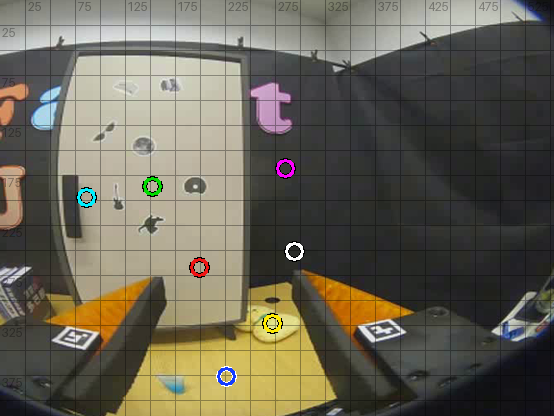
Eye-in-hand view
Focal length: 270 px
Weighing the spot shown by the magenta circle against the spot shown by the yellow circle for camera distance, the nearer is the spot shown by the yellow circle.
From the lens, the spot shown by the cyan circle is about 45.4 centimeters away.
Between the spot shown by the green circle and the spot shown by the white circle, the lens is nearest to the spot shown by the green circle.
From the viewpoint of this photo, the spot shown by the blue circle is 54.3 centimeters away.
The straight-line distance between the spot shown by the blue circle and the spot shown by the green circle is 55.7 centimeters.
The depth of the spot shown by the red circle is 58.3 centimeters.
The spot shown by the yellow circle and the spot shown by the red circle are 31.8 centimeters apart.
